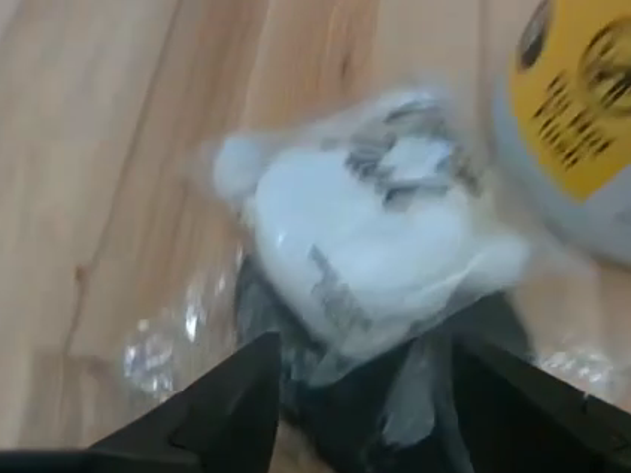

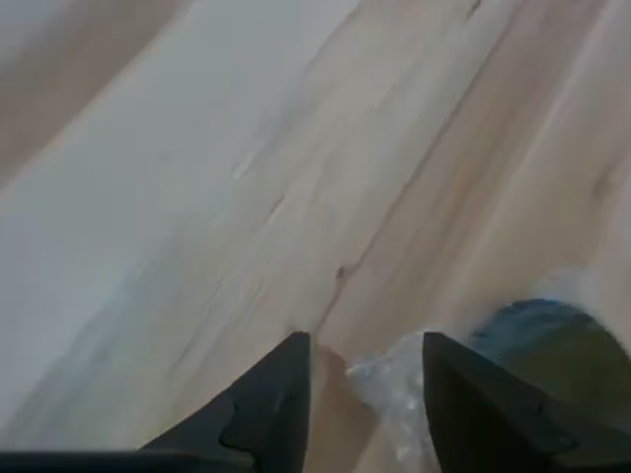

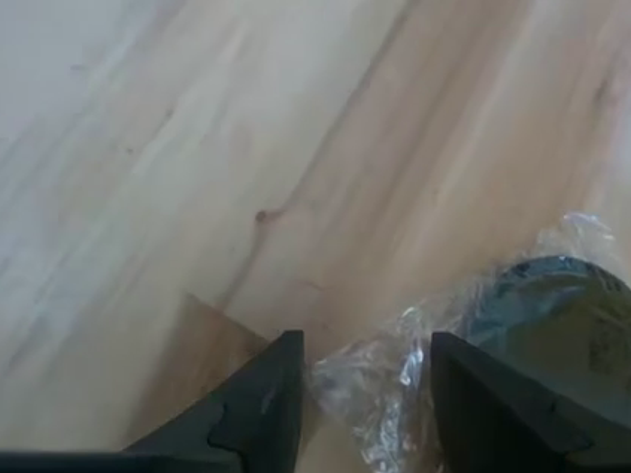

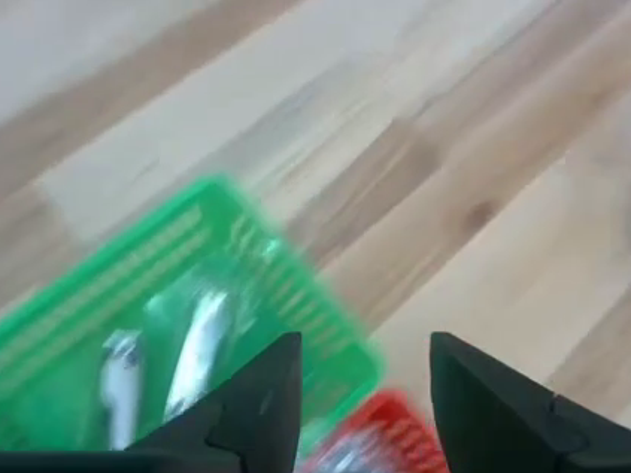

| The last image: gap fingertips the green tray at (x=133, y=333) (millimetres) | 160 |
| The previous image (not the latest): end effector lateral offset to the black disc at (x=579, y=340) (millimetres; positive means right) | +51 |
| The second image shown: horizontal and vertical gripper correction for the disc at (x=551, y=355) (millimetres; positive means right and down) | +66, +29 |
